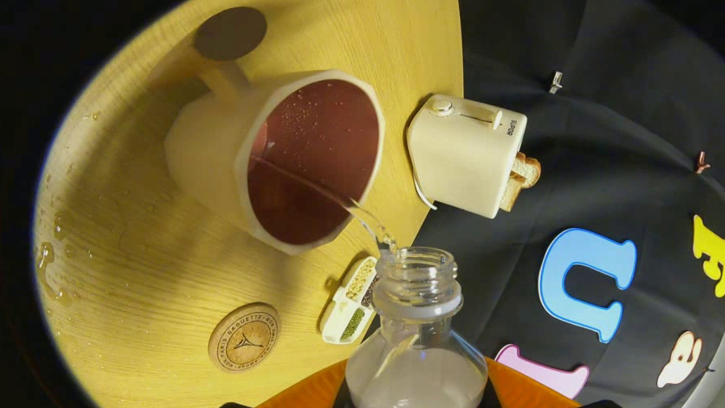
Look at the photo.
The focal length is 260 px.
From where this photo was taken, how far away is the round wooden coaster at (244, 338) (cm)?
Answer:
21.2 centimeters or so.
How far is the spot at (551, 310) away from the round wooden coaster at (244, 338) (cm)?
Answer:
It's about 62.8 centimeters.
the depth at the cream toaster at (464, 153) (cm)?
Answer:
Estimated at 30.8 centimeters.
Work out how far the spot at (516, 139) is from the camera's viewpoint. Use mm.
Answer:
280 millimeters, roughly.
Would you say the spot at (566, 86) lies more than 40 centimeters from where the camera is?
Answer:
yes
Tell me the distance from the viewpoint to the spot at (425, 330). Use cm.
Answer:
Roughly 8.0 centimeters.
